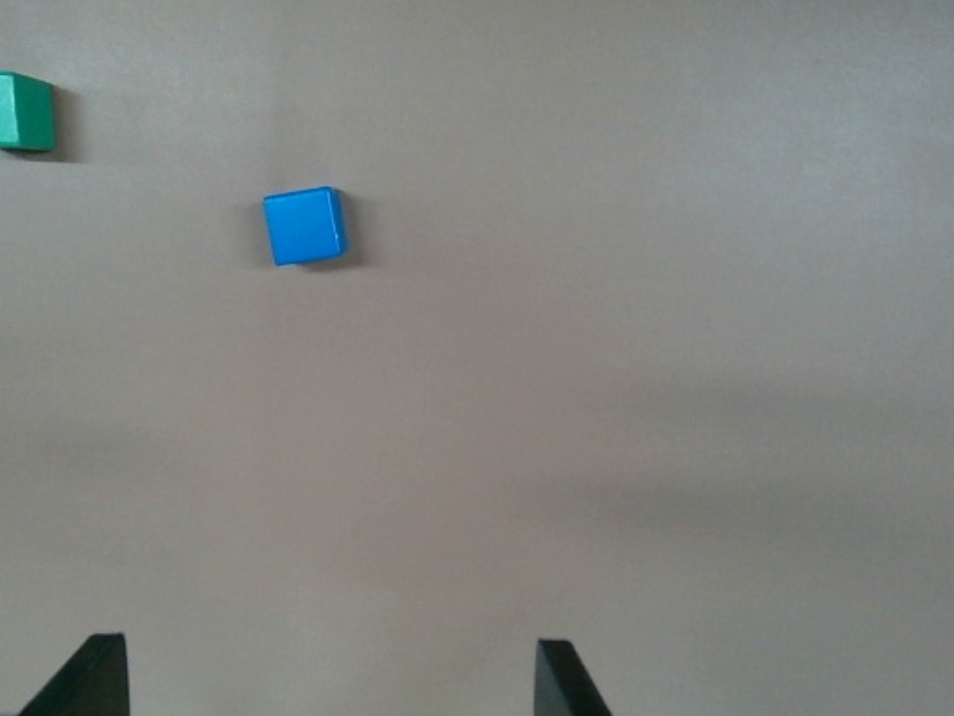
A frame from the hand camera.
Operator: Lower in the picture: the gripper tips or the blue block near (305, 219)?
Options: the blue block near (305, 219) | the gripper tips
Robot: the gripper tips
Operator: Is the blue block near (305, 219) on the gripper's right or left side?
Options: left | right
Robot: left
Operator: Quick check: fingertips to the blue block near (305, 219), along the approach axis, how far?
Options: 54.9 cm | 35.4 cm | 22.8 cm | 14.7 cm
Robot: 35.4 cm
